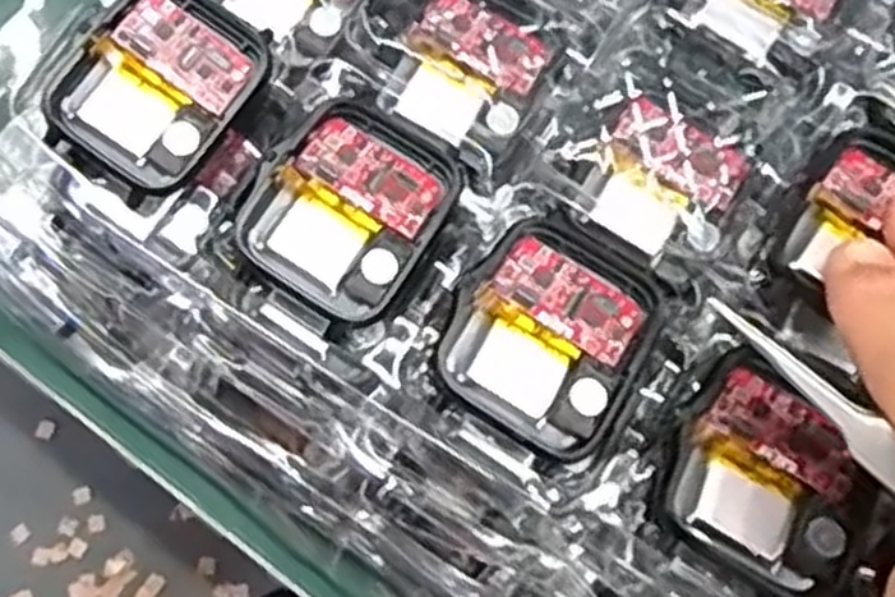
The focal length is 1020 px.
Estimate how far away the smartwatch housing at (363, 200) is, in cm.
21.6
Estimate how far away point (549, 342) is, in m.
0.205
